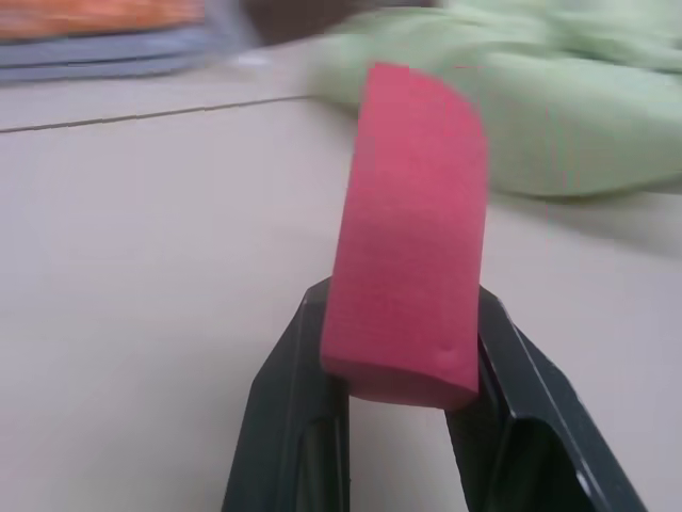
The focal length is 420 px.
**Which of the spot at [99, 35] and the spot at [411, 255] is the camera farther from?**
the spot at [99, 35]

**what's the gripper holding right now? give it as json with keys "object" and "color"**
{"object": "block", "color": "pinkish red"}

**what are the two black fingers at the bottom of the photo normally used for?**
they're used for gripping and picking things up.

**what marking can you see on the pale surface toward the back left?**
a thin dark line

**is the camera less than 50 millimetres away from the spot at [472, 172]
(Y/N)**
N

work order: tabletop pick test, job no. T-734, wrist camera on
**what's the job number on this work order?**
the job number is T-734.

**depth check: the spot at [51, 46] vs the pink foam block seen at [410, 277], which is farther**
the spot at [51, 46]

